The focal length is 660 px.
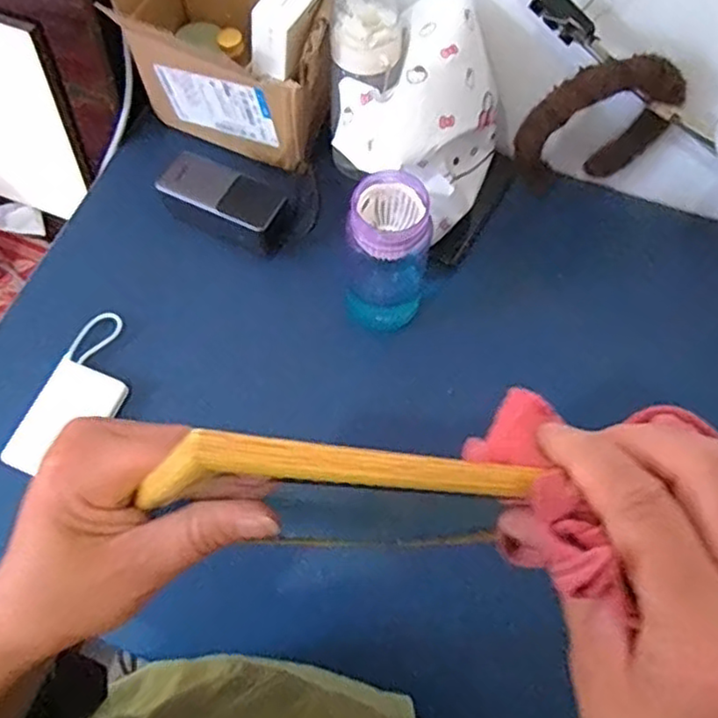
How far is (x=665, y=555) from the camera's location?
0.171 metres

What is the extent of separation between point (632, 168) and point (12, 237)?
899 millimetres

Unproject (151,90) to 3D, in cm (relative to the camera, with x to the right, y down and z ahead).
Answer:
(-23.2, -30.2, 73.2)

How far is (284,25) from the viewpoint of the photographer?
1.900 ft

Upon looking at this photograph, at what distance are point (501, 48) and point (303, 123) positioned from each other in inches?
8.22

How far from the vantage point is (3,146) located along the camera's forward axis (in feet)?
5.481

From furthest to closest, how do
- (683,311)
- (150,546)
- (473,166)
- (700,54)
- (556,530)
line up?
1. (683,311)
2. (473,166)
3. (700,54)
4. (150,546)
5. (556,530)

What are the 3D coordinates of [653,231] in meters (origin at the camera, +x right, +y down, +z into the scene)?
(0.352, -0.154, 0.779)

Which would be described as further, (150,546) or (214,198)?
(214,198)

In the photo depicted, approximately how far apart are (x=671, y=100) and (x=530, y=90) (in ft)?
0.458

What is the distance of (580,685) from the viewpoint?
197mm

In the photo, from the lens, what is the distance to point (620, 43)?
1.927ft

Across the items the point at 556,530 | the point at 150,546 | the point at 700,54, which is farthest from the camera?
the point at 700,54

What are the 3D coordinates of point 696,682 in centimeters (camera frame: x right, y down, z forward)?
(8.0, 7.6, 16.0)

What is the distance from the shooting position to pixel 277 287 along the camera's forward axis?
68.8 cm

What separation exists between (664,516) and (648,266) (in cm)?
69.5

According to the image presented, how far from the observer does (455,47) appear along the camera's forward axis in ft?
1.854

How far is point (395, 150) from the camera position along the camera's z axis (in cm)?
56.8

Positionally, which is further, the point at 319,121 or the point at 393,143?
the point at 319,121

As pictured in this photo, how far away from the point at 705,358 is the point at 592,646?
2.292ft

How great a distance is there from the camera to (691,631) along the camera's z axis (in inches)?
6.40

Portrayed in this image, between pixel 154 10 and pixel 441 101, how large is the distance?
0.372 metres

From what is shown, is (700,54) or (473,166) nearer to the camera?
(700,54)
